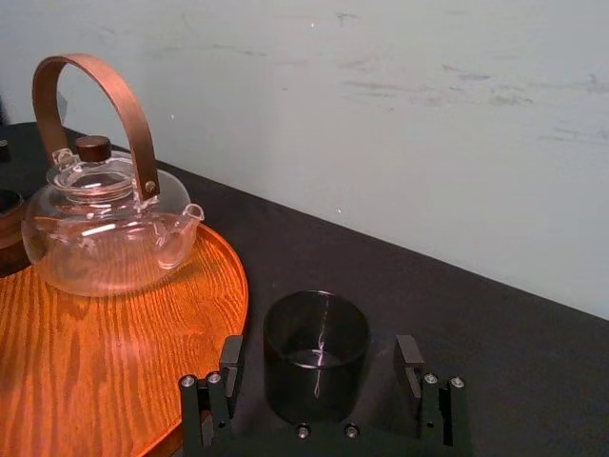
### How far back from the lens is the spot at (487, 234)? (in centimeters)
It's roughly 37.8 cm from the lens.

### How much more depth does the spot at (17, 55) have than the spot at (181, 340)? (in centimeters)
The spot at (17, 55) sits 46.4 cm further back.

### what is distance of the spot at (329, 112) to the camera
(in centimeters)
Estimated at 42.1 cm.

